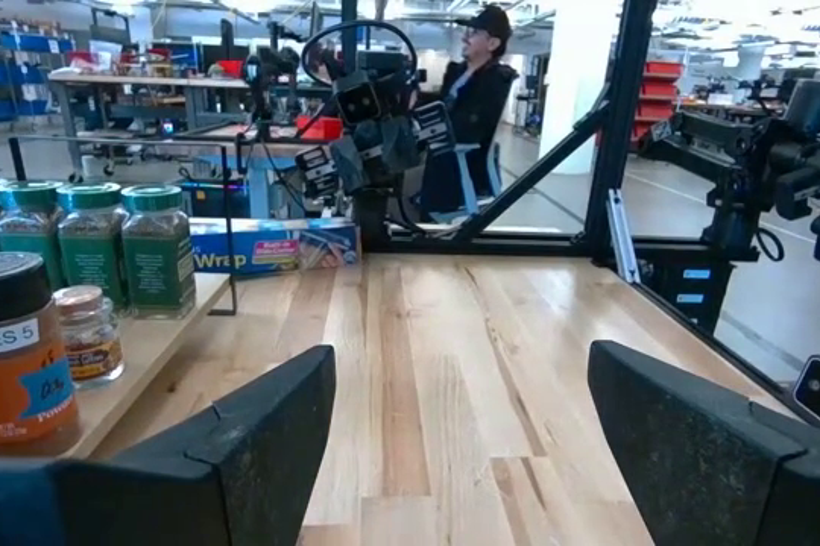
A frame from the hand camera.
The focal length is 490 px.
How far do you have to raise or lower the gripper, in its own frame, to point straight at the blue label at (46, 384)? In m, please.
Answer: 0.082 meters down
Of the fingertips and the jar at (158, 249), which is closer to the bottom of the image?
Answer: the fingertips
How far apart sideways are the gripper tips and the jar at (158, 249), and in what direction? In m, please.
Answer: 0.221 meters left
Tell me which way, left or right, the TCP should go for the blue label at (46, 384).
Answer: left
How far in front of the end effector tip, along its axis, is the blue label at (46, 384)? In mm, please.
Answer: 119 millimeters
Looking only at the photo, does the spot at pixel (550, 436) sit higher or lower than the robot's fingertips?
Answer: lower
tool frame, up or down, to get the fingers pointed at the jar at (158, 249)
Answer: down
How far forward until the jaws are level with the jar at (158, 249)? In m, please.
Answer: 0.282 meters
